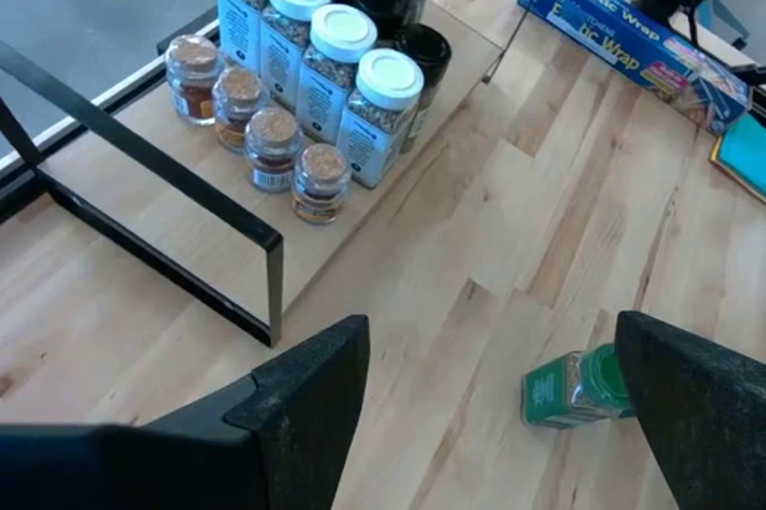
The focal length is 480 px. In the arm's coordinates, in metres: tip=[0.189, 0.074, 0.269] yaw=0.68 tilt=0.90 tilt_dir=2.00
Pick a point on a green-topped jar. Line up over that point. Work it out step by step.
Green-topped jar: at (574, 390)
Where the gripper would land: (344, 457)
Offset right in the image ≈ 0.147 m
Offset up in the image ≈ 0.040 m
Image right, in the arm's axes = (cos(yaw), sin(yaw)) = (cos(0.68), sin(0.68)) = (0.778, 0.629)
Image up, in the arm's axes = (-sin(yaw), cos(yaw)) = (-0.629, 0.778)
Move = offset right × image right + offset up × image up = 0.147 × (0.778, 0.629) + 0.040 × (-0.629, 0.778) = (0.089, 0.124) m
New position = tip + move = (0.189, 0.074) + (0.089, 0.124) = (0.278, 0.198) m
Length of the move = √(0.089² + 0.124²) = 0.153 m
Lined up to begin with (within 0.02 m)? 0.153 ≥ 0.02, so no
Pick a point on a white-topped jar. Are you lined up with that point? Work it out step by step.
White-topped jar: at (390, 78)
Where the gripper would land: (344, 457)
Offset right in the image ≈ -0.009 m (measured in the arm's xy plane; from this camera angle, the point appears right of the landing spot)
Offset up in the image ≈ 0.219 m
Image right, in the arm's axes = (cos(yaw), sin(yaw)) = (cos(0.68), sin(0.68)) = (0.778, 0.629)
Image up, in the arm's axes = (-sin(yaw), cos(yaw)) = (-0.629, 0.778)
Move = offset right × image right + offset up × image up = -0.009 × (0.778, 0.629) + 0.219 × (-0.629, 0.778) = (-0.145, 0.165) m
New position = tip + move = (0.189, 0.074) + (-0.145, 0.165) = (0.044, 0.239) m
Length of the move = √((-0.145)² + 0.165²) = 0.220 m
Lined up (within 0.02 m)? 0.220 ≥ 0.02, so no
